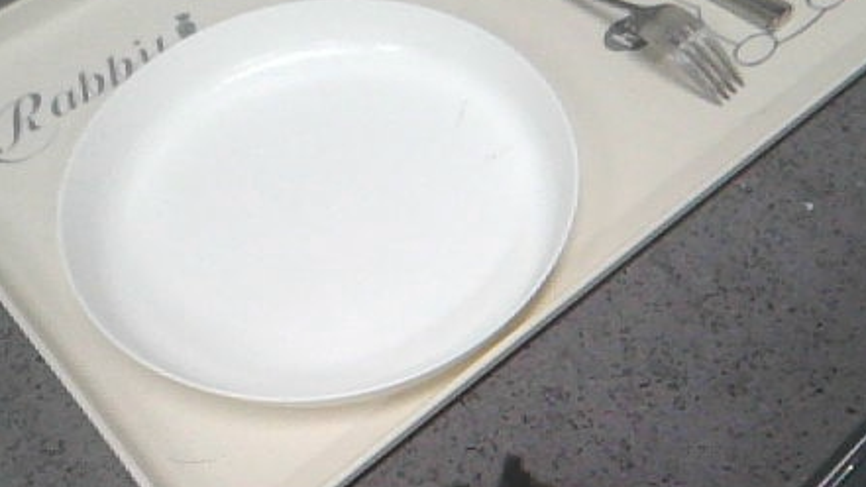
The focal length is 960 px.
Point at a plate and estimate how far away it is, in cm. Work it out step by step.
Location: (323, 197)
Edges: (60, 244), (576, 158)
Size in pixels = sqrt((576 - 60)^2 + (244 - 158)^2) = 523 px
True size: about 18.3 cm
Depth = focal length * true size / size in pixels = 960 * 18.3 / 523 = 33.6 cm
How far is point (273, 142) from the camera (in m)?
0.379
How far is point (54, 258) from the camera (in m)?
0.355
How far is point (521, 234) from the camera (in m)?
0.348
